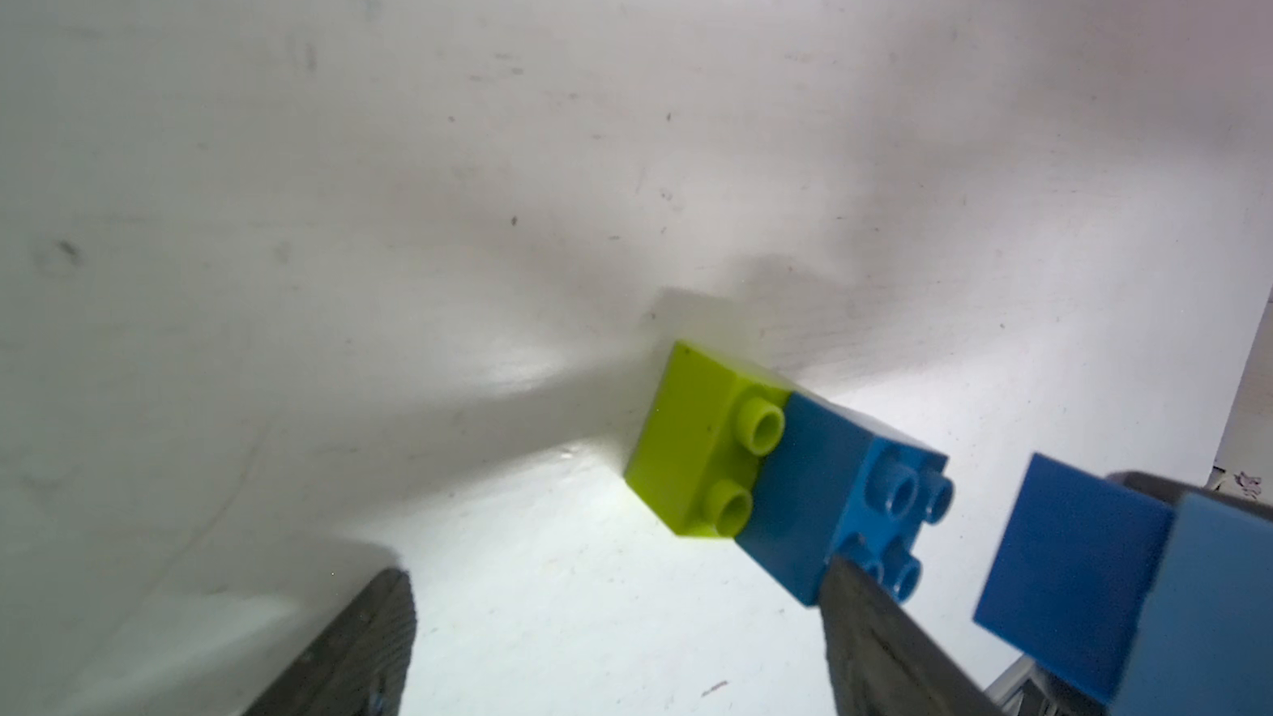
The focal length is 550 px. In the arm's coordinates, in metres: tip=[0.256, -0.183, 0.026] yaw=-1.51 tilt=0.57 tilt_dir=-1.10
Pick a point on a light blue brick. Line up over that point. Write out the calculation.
Light blue brick: at (1265, 647)
Where the gripper would land: (569, 520)
Error right in the picture ≈ 0.060 m
Error up in the picture ≈ 0.012 m, ignoring height (the point only appears below the landing spot because of the viewpoint)
Picture right, in the arm's axes = (cos(yaw), sin(yaw)) = (cos(-1.51), sin(-1.51)) = (0.061, -0.998)
Picture up, in the arm's axes = (-sin(yaw), cos(yaw)) = (0.998, 0.061)
Move = error right × picture right + error up × picture up = 0.060 × (0.061, -0.998) + 0.012 × (0.998, 0.061) = (0.016, -0.059) m
New position = tip + move = (0.256, -0.183) + (0.016, -0.059) = (0.272, -0.242) m
Length of the move = √(0.016² + (-0.059)²) = 0.061 m
Lined up before moving (within 0.02 m)? 0.061 ≥ 0.02, so no
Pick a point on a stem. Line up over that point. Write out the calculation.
Stem: at (784, 478)
Where the gripper would land: (569, 520)
Error right in the picture ≈ 0.032 m
Error up in the picture ≈ 0.013 m
Picture right, in the arm's axes = (cos(yaw), sin(yaw)) = (cos(-1.51), sin(-1.51)) = (0.061, -0.998)
Picture up, in the arm's axes = (-sin(yaw), cos(yaw)) = (0.998, 0.061)
Move = error right × picture right + error up × picture up = 0.032 × (0.061, -0.998) + 0.013 × (0.998, 0.061) = (0.015, -0.031) m
New position = tip + move = (0.256, -0.183) + (0.015, -0.031) = (0.271, -0.214) m
Length of the move = √(0.015² + (-0.031)²) = 0.034 m
Lined up before moving (within 0.02 m)? 0.034 ≥ 0.02, so no
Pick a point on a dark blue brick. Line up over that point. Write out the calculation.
Dark blue brick: at (1072, 570)
Where the gripper would land: (569, 520)
Error right in the picture ≈ 0.063 m
Error up in the picture ≈ 0.006 m, ignoring height (the point only appears below the landing spot because of the viewpoint)
Picture right, in the arm's axes = (cos(yaw), sin(yaw)) = (cos(-1.51), sin(-1.51)) = (0.061, -0.998)
Picture up, in the arm's axes = (-sin(yaw), cos(yaw)) = (0.998, 0.061)
Move = error right × picture right + error up × picture up = 0.063 × (0.061, -0.998) + 0.006 × (0.998, 0.061) = (0.010, -0.063) m
New position = tip + move = (0.256, -0.183) + (0.010, -0.063) = (0.266, -0.246) m
Length of the move = √(0.010² + (-0.063)²) = 0.064 m
Lined up before moving (within 0.02 m)? 0.064 ≥ 0.02, so no
